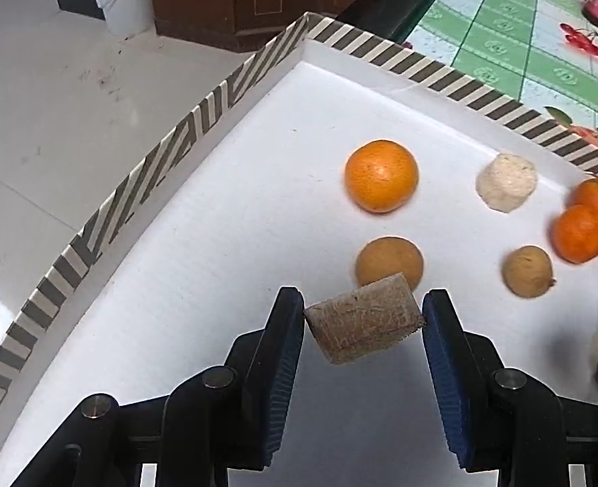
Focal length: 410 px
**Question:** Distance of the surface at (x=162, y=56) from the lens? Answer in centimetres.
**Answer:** 148cm

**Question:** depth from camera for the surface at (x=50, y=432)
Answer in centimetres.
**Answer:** 13cm

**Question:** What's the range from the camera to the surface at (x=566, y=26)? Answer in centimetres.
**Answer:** 34cm

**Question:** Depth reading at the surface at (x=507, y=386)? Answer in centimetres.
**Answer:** 7cm

